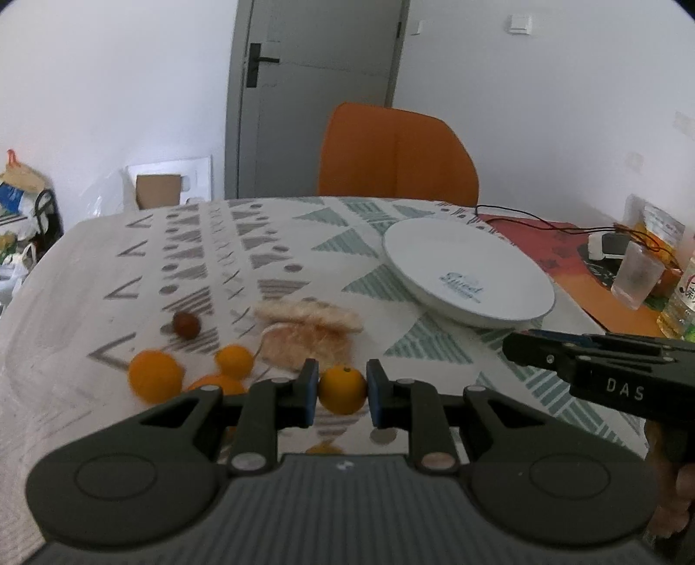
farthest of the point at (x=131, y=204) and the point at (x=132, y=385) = point at (x=131, y=204)
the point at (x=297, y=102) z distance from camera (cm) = 143.5
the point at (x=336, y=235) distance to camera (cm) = 41.1
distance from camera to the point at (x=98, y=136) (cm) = 111.9
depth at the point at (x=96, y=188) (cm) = 114.1
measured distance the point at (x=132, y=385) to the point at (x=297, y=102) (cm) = 162.6
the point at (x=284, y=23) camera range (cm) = 115.1
